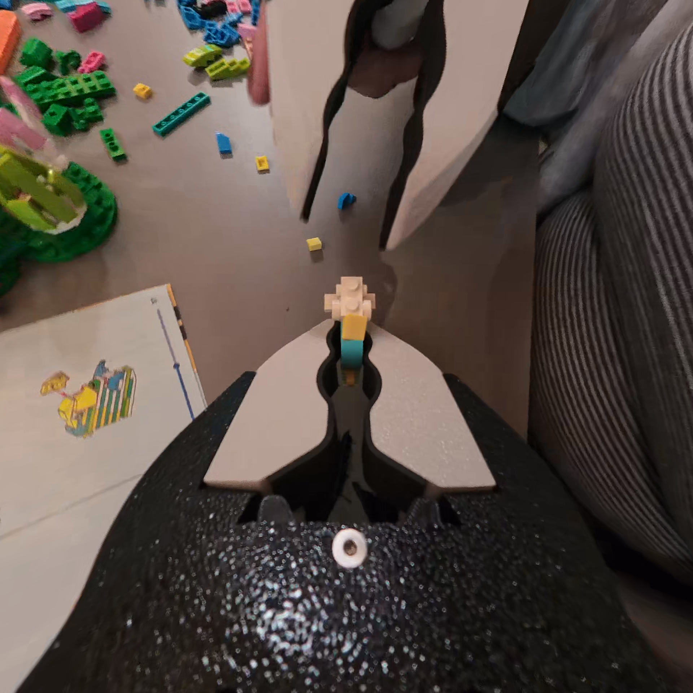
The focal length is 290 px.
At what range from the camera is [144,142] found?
19.7 centimetres

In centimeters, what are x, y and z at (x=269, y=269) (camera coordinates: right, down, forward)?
(-4.8, -4.8, 18.2)

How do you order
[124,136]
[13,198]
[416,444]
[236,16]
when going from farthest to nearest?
[236,16] → [124,136] → [13,198] → [416,444]

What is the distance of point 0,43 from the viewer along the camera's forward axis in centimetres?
19.8

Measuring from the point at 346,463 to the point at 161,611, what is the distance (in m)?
0.119

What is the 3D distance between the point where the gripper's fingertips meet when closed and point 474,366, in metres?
0.089

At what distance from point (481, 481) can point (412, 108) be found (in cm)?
28.2

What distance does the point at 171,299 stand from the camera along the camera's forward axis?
0.170 m

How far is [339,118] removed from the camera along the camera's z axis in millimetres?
223

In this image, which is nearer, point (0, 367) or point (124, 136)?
point (0, 367)

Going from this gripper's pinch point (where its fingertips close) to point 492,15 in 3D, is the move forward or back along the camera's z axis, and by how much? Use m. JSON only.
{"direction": "back", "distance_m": 0.056}

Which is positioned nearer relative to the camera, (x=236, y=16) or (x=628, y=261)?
(x=628, y=261)

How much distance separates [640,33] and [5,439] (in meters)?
0.429

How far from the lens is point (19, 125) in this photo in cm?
14.6

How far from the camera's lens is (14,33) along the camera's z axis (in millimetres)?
205

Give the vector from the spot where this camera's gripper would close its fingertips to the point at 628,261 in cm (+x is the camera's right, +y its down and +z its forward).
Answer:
(14.5, -3.5, 0.6)

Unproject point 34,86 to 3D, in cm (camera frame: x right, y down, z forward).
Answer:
(-20.0, -16.7, 18.7)

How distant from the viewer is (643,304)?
143mm

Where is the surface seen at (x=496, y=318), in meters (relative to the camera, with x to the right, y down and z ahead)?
(0.098, -0.018, 0.190)

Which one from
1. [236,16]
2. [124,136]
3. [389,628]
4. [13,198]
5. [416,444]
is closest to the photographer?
[389,628]

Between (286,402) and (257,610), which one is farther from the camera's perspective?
(286,402)

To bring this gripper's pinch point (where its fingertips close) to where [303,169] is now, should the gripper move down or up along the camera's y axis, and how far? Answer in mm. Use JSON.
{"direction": "up", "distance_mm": 49}

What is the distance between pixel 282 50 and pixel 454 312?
0.150 m

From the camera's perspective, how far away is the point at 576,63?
0.211 metres

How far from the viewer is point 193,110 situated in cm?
20.7

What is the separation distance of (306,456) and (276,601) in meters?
0.028

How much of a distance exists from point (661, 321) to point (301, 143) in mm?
173
